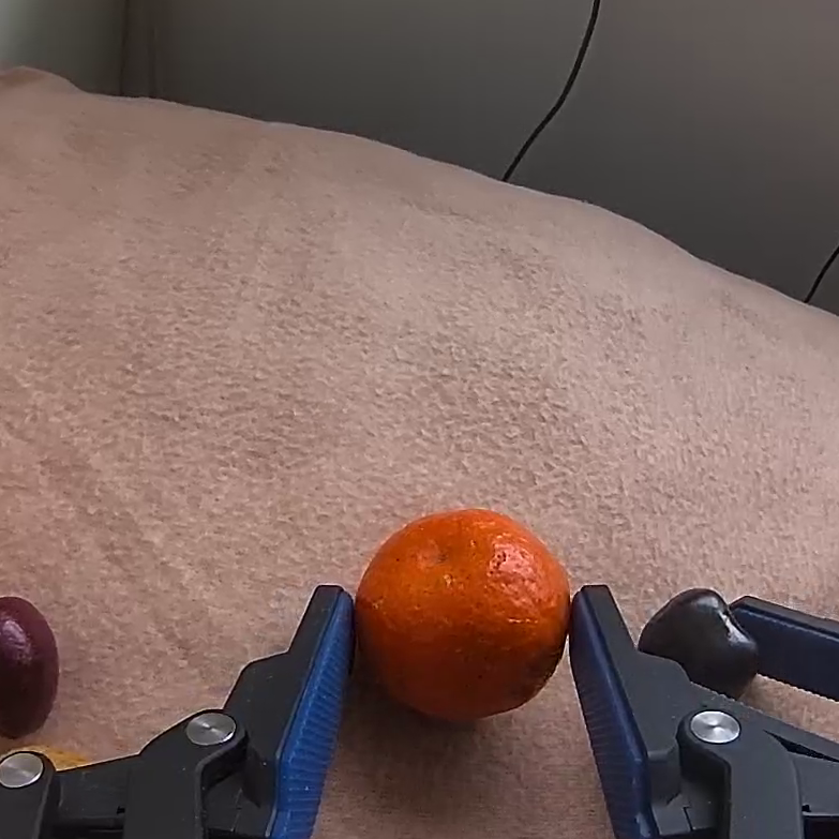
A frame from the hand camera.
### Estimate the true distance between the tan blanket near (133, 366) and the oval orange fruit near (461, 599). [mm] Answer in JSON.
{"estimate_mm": 99}

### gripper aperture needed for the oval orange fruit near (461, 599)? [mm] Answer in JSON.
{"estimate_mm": 37}

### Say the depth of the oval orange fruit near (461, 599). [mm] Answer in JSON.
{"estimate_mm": 106}

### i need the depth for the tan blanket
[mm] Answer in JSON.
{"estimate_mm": 145}

